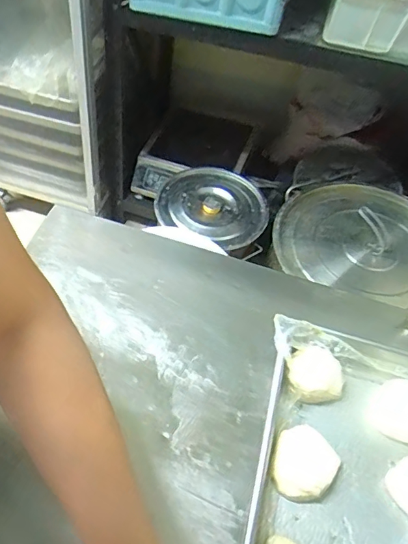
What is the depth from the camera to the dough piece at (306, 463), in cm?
45.9
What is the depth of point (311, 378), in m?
0.485
